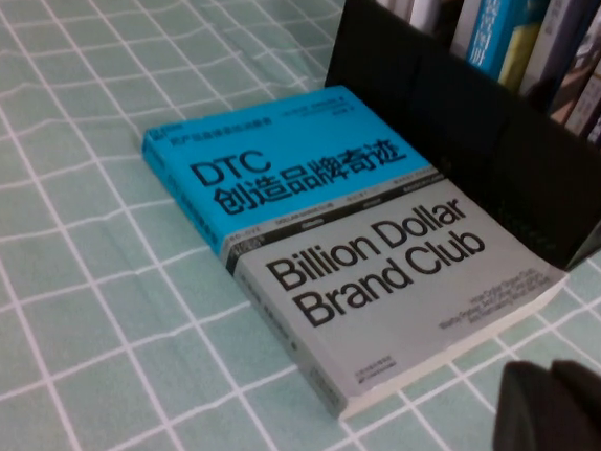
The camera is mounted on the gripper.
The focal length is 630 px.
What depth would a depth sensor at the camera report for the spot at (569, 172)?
37.2 centimetres.
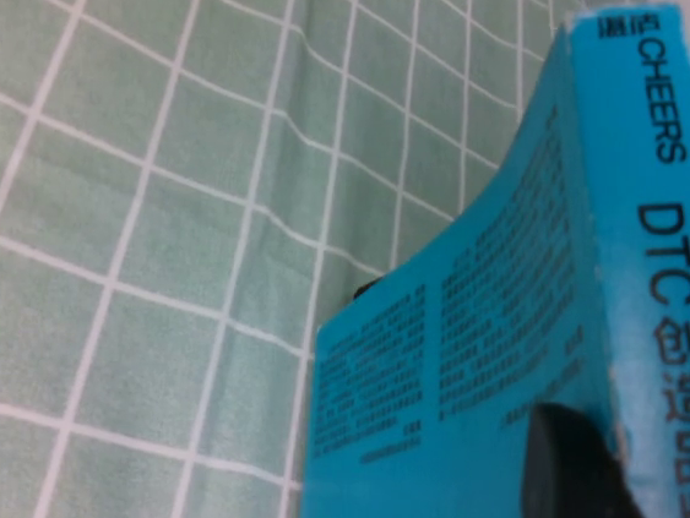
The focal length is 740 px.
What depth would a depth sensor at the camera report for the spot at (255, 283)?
26.5 centimetres.
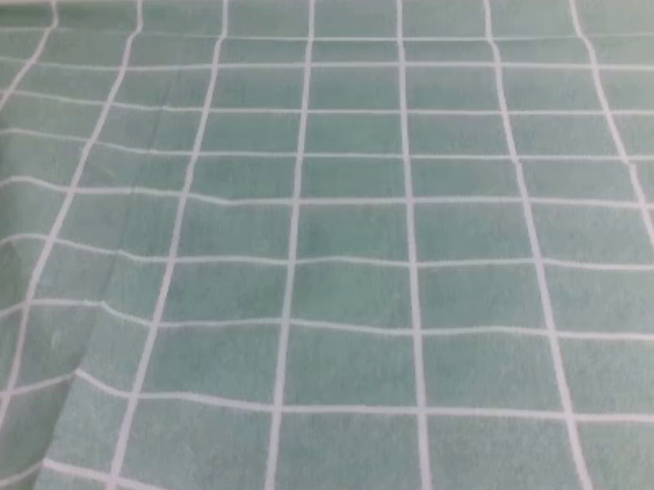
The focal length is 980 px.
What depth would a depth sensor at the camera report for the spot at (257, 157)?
45.6 centimetres.
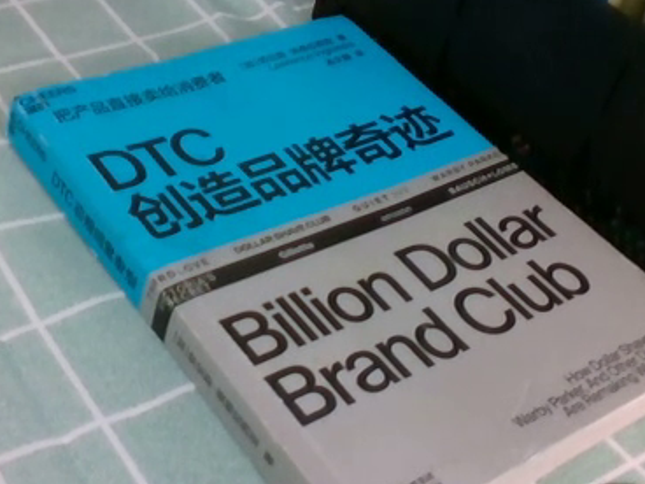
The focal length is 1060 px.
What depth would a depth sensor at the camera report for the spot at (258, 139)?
42.9 centimetres.
